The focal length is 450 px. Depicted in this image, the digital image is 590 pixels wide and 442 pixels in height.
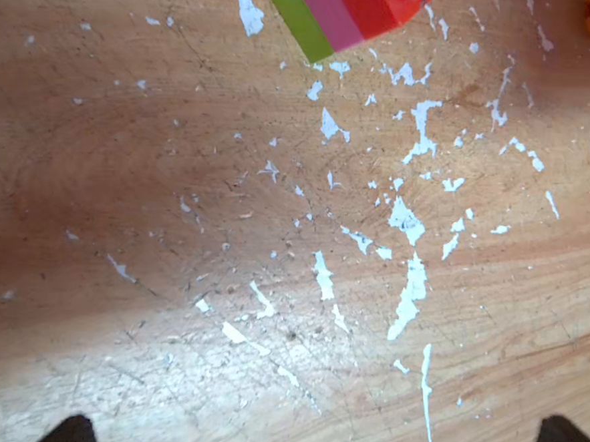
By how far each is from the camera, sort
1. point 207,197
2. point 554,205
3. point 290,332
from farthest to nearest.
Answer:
point 554,205
point 290,332
point 207,197

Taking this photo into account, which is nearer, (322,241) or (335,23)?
(335,23)

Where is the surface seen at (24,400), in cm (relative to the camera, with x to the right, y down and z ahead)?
(-8.4, 5.2, 14.8)

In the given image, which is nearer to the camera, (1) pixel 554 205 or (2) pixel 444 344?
(2) pixel 444 344

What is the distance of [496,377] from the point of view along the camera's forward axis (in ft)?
0.808

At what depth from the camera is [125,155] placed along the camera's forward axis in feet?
0.503

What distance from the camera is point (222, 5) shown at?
162mm

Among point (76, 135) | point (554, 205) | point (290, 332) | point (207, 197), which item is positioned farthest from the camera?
point (554, 205)

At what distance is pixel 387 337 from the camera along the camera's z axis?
0.211m

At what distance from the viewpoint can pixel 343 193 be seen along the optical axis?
0.632 feet

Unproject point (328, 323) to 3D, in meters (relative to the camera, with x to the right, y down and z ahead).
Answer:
(0.015, 0.040, 0.196)

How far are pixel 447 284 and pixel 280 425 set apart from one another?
0.333 ft

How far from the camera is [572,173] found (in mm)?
263

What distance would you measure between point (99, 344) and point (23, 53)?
0.090 meters

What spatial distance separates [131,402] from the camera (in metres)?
0.163

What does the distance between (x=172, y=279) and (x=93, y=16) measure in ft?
0.285

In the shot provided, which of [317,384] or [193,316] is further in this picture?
[317,384]

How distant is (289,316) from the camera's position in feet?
0.613

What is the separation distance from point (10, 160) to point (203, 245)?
2.58 inches

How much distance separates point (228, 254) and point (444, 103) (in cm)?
12.5

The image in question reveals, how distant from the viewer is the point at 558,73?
0.250 m

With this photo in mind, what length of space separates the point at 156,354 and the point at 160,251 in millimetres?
34

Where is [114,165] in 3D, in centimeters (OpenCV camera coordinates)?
(-6.0, -1.8, 15.2)
